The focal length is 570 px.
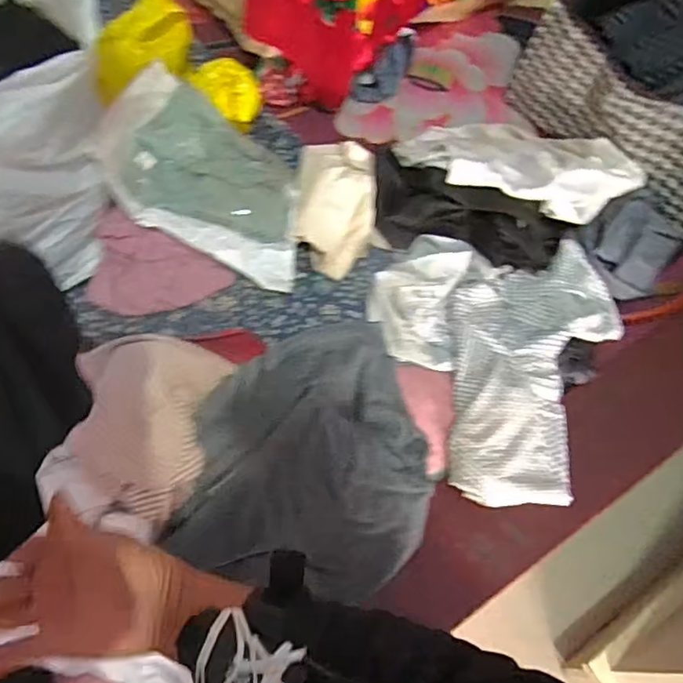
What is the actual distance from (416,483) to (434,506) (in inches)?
2.48

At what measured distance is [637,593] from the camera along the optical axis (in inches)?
52.30

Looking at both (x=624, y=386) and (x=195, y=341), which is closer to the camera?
(x=195, y=341)

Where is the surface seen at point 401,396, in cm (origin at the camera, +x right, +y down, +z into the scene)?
(6.8, 6.4, 67.1)

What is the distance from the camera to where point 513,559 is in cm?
63.2

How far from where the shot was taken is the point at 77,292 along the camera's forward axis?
0.73m

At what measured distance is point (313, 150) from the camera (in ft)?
2.74

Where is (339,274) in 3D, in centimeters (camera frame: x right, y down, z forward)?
(-0.4, -9.0, 77.7)

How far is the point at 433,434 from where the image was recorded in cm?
67.2

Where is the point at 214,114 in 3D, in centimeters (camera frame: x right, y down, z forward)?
(-18.5, -32.9, 82.1)

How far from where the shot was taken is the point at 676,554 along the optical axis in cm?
134.9

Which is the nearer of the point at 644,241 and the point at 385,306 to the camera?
the point at 385,306

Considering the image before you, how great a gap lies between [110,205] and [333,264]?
0.30 metres

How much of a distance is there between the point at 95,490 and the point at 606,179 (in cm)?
75.9

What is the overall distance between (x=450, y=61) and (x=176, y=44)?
529 mm

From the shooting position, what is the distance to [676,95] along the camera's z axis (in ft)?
2.95

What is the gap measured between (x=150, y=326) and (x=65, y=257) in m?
0.13

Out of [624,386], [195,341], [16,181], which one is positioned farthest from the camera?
[624,386]

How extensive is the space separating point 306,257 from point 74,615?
1.795ft

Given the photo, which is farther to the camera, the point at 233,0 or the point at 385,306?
the point at 233,0

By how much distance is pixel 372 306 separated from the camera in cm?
73.9

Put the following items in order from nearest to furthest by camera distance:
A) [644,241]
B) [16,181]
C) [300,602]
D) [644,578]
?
[300,602] < [16,181] < [644,241] < [644,578]

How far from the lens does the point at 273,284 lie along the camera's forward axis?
2.341 feet
